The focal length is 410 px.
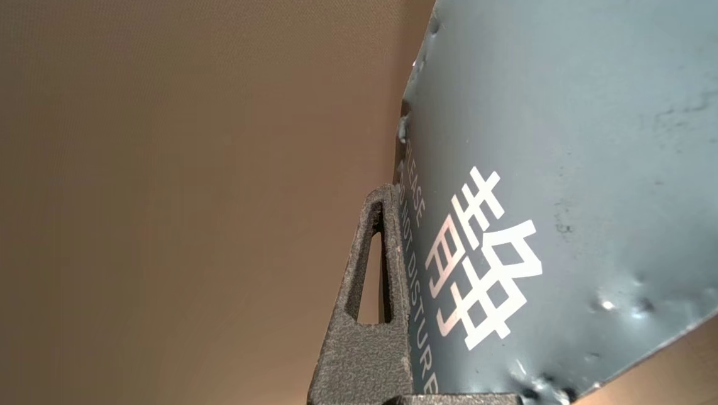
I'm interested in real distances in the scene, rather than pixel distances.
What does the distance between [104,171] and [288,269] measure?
0.690 feet

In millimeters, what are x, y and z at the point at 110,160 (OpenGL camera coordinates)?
(-184, 30, -307)

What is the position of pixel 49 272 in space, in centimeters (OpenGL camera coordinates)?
(-28.4, -6.4, -37.7)

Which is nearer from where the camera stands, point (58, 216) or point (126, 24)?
point (126, 24)

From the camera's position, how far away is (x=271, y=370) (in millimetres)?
673

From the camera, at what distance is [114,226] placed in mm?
354

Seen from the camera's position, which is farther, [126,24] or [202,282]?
[202,282]

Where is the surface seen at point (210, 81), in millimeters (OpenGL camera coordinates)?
(-100, 81, -281)

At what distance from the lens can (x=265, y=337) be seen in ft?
1.88

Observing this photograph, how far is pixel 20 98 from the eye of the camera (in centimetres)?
26.0

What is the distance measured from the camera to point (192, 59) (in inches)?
10.52

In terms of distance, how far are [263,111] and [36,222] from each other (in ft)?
0.68

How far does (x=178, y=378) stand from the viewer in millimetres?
605

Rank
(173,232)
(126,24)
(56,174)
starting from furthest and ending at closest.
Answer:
(173,232)
(56,174)
(126,24)

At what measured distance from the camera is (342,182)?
0.38 meters

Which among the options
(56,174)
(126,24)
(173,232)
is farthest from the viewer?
(173,232)

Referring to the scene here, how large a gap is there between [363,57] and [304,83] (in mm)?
46

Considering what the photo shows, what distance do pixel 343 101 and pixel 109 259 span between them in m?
0.27

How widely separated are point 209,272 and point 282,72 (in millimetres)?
241

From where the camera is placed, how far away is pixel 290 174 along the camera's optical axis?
14.05 inches

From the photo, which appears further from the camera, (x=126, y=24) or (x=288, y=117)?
(x=288, y=117)

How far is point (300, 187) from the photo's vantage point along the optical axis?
0.37 metres

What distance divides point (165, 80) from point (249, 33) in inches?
2.53
